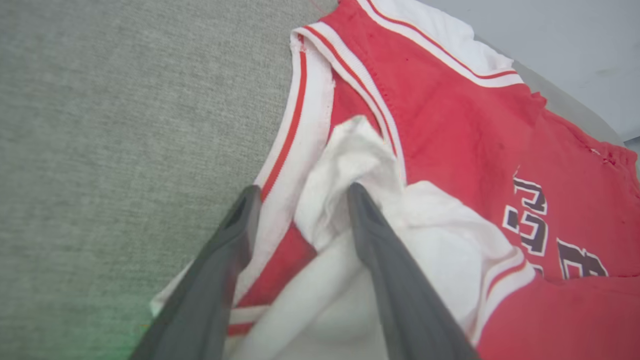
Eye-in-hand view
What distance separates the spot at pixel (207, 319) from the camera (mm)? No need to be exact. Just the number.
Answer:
61
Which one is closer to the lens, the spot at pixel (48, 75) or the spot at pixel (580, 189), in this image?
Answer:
spot at pixel (48, 75)
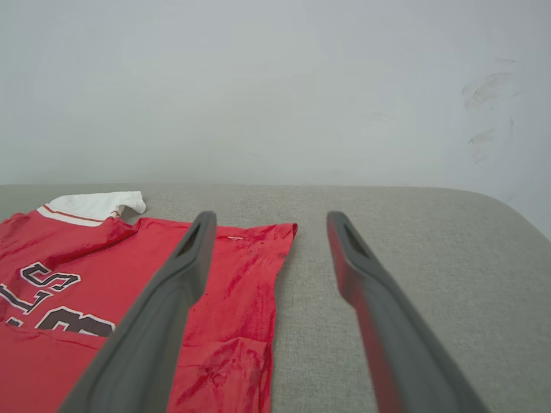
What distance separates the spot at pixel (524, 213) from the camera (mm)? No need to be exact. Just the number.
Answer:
651
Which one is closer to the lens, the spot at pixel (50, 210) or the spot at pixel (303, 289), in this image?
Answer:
spot at pixel (303, 289)
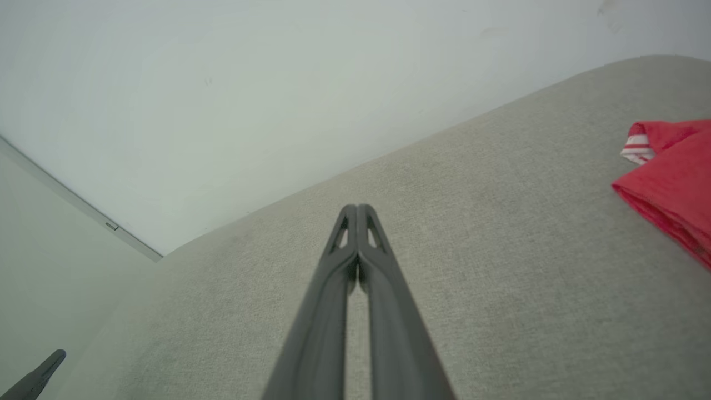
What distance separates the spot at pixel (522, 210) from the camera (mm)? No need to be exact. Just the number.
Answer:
244
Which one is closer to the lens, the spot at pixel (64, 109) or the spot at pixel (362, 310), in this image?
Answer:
spot at pixel (362, 310)
